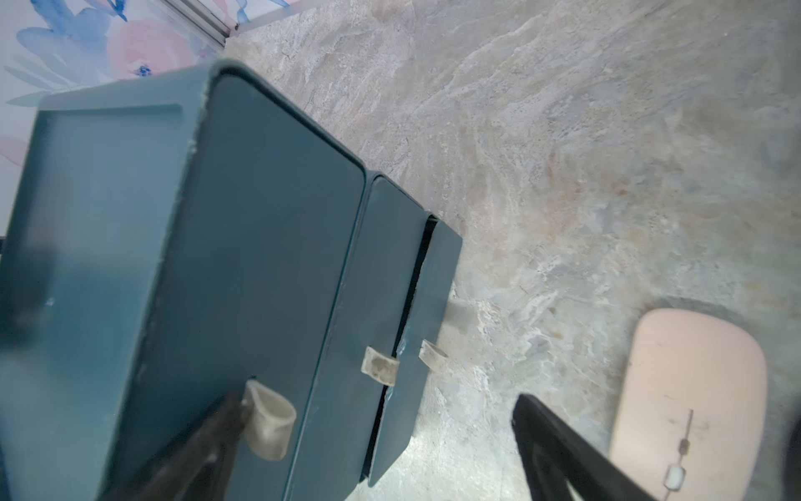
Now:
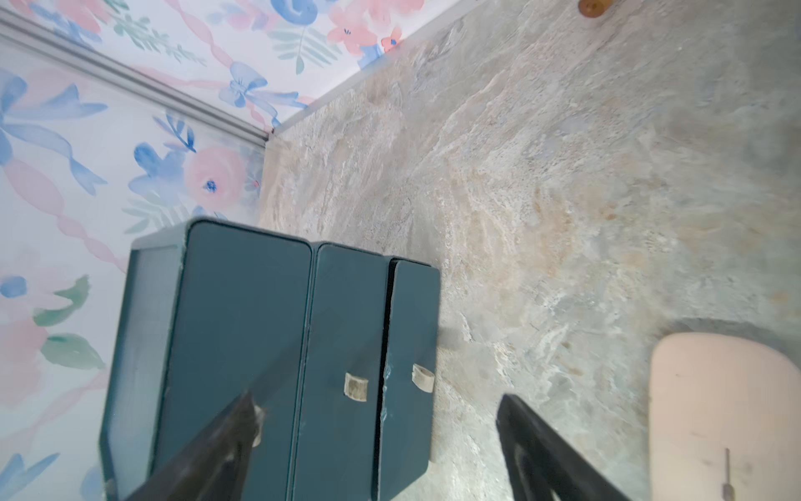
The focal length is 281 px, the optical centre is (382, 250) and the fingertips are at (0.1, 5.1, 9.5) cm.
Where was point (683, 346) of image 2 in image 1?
[669, 321]
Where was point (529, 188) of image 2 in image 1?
[544, 149]
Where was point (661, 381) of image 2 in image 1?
[643, 349]
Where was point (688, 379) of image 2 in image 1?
[669, 349]
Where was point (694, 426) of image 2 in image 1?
[667, 389]
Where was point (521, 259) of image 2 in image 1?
[523, 222]
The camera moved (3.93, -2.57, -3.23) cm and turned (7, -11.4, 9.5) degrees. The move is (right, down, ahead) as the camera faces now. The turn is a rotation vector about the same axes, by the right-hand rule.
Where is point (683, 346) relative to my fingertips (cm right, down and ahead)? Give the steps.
In image 1: (669, 321)
Lens distortion: small
With the camera's turn undone = (669, 321) rotated by (-7, 11.4, -9.5) degrees = (845, 315)
Parallax in x = 845 - 683 = 162 px
Pixels from centre = 845 - 382 = 463 px
Depth = (focal length · move right - pixels from centre · move ahead) / parallax = (281 · 3.93 - 463 · (-3.23)) / 162 = (1104.33 - (-1495.49)) / 162 = 2599.82 / 162 = 16.0 cm
Right of the camera ≈ 17.2 cm
Down from the camera ≈ 5.1 cm
From the fingertips = (right, down, depth) - fingertips = (17.2, 5.1, 16.0) - (0.1, 5.1, 9.5) = (17.1, 0.0, 6.5) cm
Would the fingertips close on that exact spot? no
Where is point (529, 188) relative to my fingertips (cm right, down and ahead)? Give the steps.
In image 1: (544, 149)
Lens distortion: small
With the camera's turn undone = (544, 149) rotated by (-7, 11.4, -9.5) degrees = (600, 143)
Parallax in x = 600 - 529 = 71 px
Pixels from centre = 600 - 382 = 218 px
Depth = (focal length · move right - pixels from centre · move ahead) / parallax = (281 · 3.93 - 218 · (-3.23)) / 71 = (1104.33 - (-704.14)) / 71 = 1808.47 / 71 = 25.5 cm
Right of the camera ≈ 13.4 cm
Down from the camera ≈ -5.3 cm
From the fingertips = (right, down, depth) - fingertips = (13.4, -5.3, 25.5) - (0.1, 5.1, 9.5) = (13.3, -10.4, 16.0) cm
Would the fingertips close on that exact spot? no
